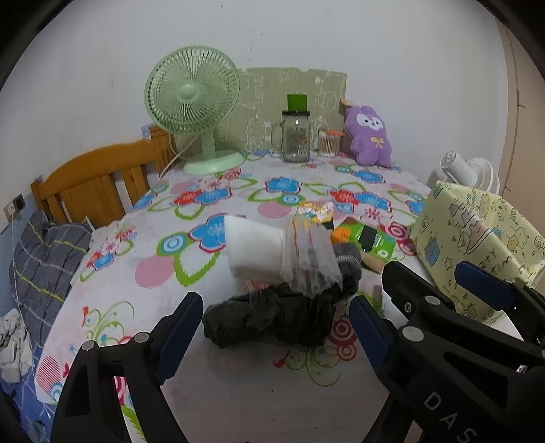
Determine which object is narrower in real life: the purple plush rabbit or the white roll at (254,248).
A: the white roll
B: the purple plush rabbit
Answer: A
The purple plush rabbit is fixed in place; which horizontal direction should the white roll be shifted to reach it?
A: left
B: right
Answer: B
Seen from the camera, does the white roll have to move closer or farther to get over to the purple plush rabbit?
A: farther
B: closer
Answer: A
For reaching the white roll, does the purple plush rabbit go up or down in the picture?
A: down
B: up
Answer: A
